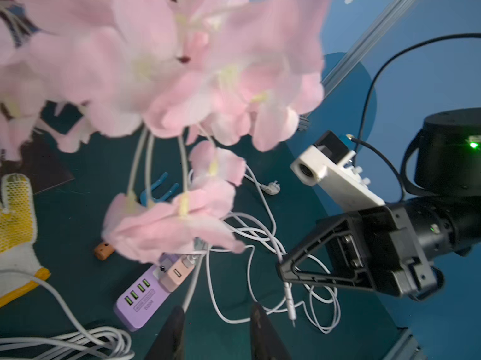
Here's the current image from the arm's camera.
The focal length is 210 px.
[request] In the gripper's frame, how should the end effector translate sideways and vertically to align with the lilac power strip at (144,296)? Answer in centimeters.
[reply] 10.2 cm left and 17.3 cm down
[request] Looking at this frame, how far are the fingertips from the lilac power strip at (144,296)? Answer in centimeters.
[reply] approximately 24.4 cm
